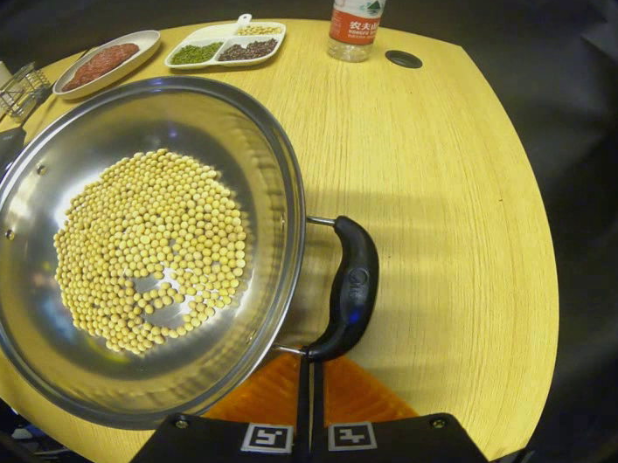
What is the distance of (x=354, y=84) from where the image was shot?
0.289m

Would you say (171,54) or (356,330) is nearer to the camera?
(356,330)

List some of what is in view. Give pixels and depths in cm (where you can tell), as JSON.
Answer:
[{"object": "divided dish", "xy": [225, 44], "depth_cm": 30.2}, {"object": "steel pot", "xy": [142, 249], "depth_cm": 18.2}, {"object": "water bottle", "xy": [357, 3]}]

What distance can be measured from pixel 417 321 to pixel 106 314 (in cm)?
22.8

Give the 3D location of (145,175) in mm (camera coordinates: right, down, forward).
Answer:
(-139, -55, 207)

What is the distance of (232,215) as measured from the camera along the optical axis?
7.67 inches

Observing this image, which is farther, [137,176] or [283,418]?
[137,176]

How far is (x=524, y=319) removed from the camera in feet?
0.599

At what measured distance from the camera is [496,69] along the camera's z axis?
1.237 ft

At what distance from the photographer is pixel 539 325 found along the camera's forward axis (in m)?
0.180

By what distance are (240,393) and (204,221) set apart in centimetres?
13.9

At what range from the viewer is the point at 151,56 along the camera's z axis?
323 millimetres

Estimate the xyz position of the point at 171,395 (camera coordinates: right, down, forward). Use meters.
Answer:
(-0.079, 0.107, 0.122)

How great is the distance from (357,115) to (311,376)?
26.4cm

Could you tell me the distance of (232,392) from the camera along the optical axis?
9.1cm

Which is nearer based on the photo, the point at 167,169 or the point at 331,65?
the point at 167,169

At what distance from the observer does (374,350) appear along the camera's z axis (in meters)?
0.174

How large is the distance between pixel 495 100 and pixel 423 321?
37.2 centimetres
